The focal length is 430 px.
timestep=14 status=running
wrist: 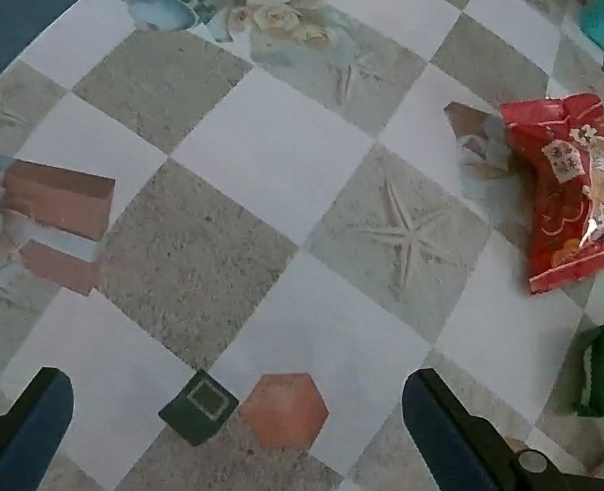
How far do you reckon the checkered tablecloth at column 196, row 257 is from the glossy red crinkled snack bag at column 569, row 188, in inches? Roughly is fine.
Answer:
6 inches
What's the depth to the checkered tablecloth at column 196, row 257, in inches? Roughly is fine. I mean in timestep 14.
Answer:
6 inches
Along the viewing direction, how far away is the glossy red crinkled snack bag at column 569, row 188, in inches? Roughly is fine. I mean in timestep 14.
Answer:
6 inches
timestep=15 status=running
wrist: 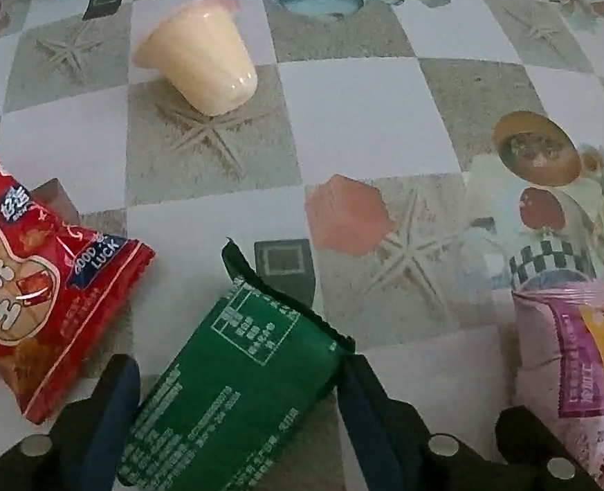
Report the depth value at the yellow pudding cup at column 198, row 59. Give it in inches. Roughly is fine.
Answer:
5 inches
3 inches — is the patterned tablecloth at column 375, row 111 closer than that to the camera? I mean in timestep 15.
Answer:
no
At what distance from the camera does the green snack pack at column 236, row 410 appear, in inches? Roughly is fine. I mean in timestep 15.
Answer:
4 inches
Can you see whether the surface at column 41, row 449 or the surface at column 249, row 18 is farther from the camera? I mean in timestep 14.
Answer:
the surface at column 249, row 18
